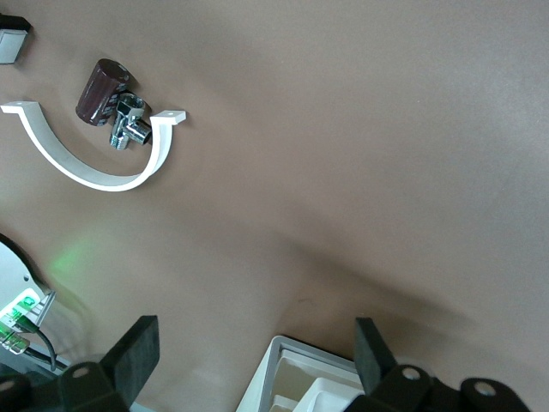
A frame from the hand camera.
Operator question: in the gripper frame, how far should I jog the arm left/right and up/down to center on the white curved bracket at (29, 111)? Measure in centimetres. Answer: 25 cm left; 15 cm up.
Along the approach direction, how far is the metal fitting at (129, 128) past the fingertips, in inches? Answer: 7 in.
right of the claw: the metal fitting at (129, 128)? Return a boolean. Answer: False
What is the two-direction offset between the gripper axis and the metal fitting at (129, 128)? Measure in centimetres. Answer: 14 cm left; 13 cm up.
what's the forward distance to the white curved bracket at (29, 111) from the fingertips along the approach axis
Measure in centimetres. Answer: 20 cm.
